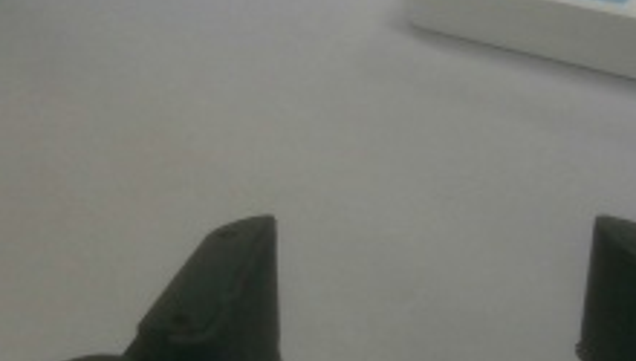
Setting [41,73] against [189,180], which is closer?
[189,180]

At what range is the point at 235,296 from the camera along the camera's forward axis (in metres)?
0.08

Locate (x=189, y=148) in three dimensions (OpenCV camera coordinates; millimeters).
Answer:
(-49, -12, 249)

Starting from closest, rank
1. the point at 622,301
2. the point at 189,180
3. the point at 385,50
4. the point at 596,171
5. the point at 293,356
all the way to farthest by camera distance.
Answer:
the point at 622,301
the point at 293,356
the point at 596,171
the point at 189,180
the point at 385,50

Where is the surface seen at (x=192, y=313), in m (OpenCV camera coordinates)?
(-0.014, 0.016, 0.074)

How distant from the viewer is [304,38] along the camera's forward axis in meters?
0.28

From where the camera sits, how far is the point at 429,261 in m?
0.20

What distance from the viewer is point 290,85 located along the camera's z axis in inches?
10.44

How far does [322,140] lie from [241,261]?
0.520ft

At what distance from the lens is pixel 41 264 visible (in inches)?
8.69

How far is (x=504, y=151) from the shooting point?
22.6 cm

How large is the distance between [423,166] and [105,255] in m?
0.12

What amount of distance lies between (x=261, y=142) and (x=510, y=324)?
0.12 m

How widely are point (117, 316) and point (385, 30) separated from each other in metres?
0.16

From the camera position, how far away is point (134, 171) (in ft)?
0.80

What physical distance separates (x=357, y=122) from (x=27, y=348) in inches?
5.37

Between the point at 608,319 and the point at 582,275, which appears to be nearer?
the point at 608,319

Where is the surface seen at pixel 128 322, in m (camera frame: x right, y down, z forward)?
(-0.059, 0.044, 0.200)

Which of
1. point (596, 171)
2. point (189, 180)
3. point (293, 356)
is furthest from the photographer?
point (189, 180)

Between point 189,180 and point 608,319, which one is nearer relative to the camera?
point 608,319

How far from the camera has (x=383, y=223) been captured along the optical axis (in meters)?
0.21

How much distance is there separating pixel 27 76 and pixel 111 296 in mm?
133

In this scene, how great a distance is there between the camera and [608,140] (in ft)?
0.73
